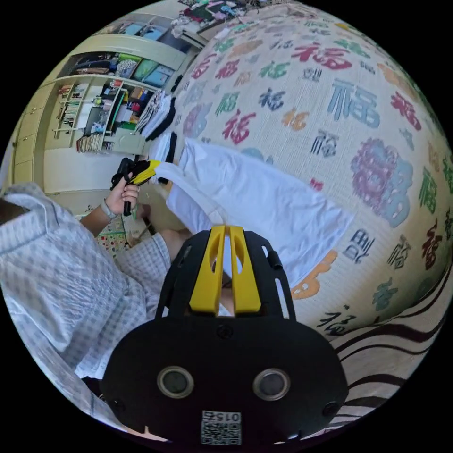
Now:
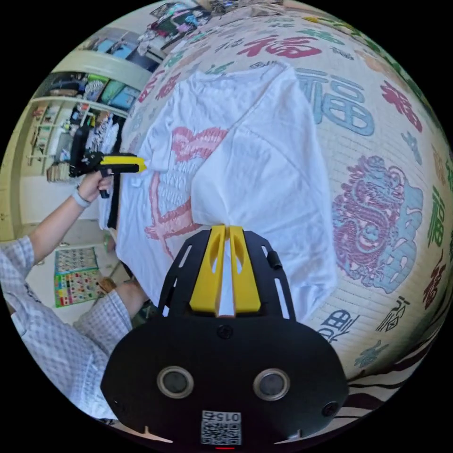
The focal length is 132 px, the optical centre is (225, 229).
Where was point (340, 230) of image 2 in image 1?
[356, 175]
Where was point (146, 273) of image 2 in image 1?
[201, 215]
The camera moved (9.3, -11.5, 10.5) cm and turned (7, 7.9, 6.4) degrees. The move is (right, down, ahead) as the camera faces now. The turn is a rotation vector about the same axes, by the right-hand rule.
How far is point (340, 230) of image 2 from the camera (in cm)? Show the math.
Same point in image 1: (356, 175)
Lens distortion: too large to triangulate
Depth ~ 12.1 cm
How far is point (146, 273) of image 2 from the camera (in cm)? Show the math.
Same point in image 1: (201, 215)
Lens distortion: too large to triangulate
Depth ~ 35.4 cm
